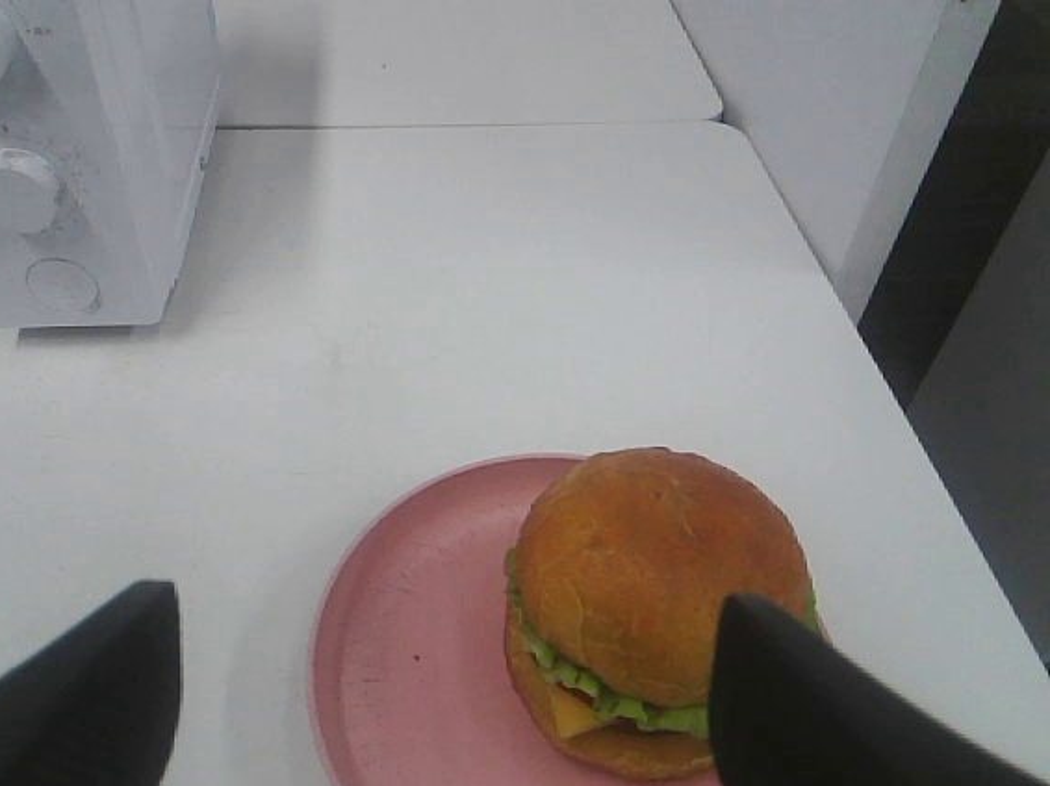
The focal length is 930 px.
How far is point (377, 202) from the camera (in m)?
0.623
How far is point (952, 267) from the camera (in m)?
1.114
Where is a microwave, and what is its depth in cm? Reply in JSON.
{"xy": [84, 167], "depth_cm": 44.0}
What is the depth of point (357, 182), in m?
0.639
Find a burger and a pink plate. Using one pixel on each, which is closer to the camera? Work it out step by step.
Burger: pixel (659, 603), depth ≈ 30.0 cm
Pink plate: pixel (420, 707), depth ≈ 36.8 cm
Compare the depths: 30.0 < 36.8
Closer: burger
